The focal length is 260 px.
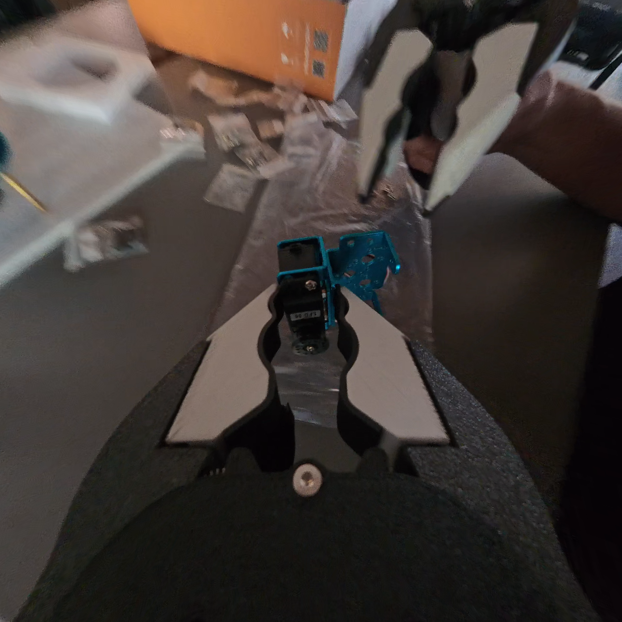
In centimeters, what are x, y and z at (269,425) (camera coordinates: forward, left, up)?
(7.3, 1.2, -3.2)

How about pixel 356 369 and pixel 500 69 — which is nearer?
pixel 356 369

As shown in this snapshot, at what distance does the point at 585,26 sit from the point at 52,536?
2.535m

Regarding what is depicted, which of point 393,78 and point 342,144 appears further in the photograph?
point 342,144

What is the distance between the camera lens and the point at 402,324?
222 mm

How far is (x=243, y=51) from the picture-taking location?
1.079ft

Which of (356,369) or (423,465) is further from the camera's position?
(356,369)

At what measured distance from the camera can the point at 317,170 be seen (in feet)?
0.945

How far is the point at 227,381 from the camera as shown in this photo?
0.254ft

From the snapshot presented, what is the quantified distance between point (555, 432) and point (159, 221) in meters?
0.372

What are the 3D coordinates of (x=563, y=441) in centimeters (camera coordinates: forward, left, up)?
(19.5, -18.9, -9.8)

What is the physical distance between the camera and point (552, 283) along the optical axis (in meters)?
0.255

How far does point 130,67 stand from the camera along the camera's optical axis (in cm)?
30.2

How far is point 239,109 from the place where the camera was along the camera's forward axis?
32.0 centimetres

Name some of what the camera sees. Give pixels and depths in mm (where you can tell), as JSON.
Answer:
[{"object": "black servo", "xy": [304, 313], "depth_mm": 130}, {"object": "orange box", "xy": [242, 37], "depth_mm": 316}, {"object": "clear plastic sheet", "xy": [319, 201]}, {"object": "blue perforated metal bracket", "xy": [365, 262]}]

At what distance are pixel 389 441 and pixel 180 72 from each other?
47.9 cm

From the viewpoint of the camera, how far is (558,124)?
232 millimetres

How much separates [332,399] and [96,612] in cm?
16.4
